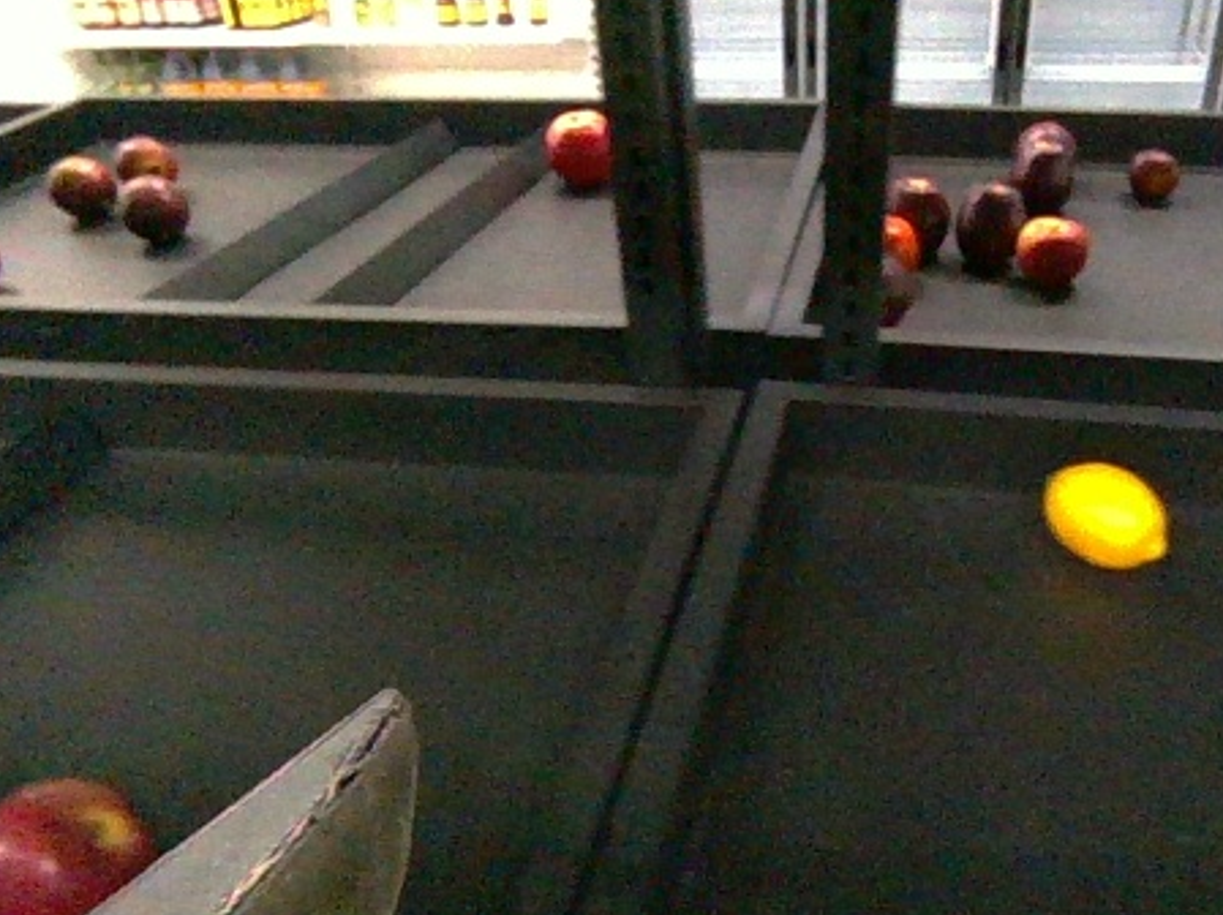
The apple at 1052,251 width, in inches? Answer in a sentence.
The width of the apple at 1052,251 is 2.8 in.
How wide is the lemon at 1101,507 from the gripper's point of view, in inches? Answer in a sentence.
To grasp the lemon at 1101,507, the gripper must open about 3.1 in.
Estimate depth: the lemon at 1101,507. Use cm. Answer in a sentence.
The distance between the lens and the lemon at 1101,507 is 75.4 cm.
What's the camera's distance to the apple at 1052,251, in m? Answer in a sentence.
The apple at 1052,251 lies at roughly 1.109 m from the camera.
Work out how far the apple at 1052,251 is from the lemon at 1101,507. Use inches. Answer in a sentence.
Between the apple at 1052,251 and the lemon at 1101,507, the distance is 17.4 in.
